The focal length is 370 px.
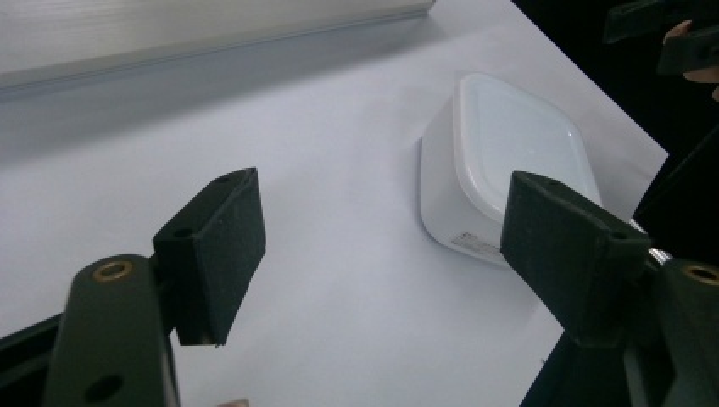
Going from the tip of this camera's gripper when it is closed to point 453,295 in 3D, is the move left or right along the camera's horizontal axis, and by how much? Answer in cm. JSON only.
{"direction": "right", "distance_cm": 5.3}

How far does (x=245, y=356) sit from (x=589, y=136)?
0.435m

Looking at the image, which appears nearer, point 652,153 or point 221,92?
point 221,92

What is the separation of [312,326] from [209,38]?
7.90 inches

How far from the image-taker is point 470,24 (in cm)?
44.2

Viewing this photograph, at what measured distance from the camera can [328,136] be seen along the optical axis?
26.9cm

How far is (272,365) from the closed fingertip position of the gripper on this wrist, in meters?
0.117

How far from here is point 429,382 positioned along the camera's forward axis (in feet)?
0.684

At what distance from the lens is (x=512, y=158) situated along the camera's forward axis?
0.233 metres

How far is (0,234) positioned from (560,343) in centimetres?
32.9

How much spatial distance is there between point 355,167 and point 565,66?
0.393m

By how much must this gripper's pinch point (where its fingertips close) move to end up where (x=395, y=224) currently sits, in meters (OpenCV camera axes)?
(0.015, 0.012, 0.143)

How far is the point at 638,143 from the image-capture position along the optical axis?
0.465 meters

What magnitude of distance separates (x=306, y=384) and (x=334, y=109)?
0.629 feet

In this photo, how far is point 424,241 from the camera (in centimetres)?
25.7

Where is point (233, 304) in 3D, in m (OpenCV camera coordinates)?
(-0.031, 0.025, 0.090)

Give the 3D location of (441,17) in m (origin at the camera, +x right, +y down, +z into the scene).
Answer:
(0.094, -0.213, 0.420)

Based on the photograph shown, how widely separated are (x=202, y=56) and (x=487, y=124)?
20.1 cm

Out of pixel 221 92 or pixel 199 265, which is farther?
pixel 221 92

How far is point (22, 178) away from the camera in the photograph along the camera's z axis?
0.582ft

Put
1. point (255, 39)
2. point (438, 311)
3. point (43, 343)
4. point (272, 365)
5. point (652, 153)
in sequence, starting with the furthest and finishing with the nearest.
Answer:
1. point (652, 153)
2. point (255, 39)
3. point (438, 311)
4. point (272, 365)
5. point (43, 343)

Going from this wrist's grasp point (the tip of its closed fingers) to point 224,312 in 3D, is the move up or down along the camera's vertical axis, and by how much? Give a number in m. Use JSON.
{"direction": "down", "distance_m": 0.023}

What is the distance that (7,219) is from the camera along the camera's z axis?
0.167 m

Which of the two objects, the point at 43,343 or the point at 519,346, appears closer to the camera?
the point at 43,343

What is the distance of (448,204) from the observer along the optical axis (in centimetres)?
22.8

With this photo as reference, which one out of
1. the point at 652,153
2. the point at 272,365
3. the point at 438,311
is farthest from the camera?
the point at 652,153

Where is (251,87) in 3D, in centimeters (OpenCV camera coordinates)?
(-7.7, -8.3, 26.2)
